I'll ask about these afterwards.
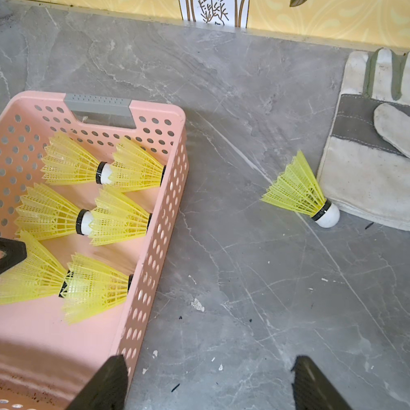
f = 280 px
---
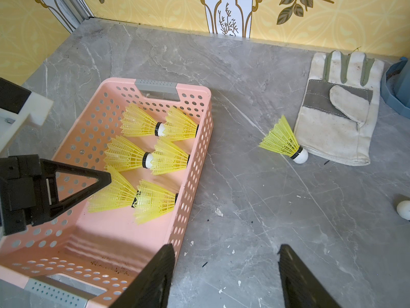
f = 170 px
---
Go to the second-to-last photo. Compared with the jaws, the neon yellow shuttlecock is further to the right in the image.
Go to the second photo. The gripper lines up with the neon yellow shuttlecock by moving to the right.
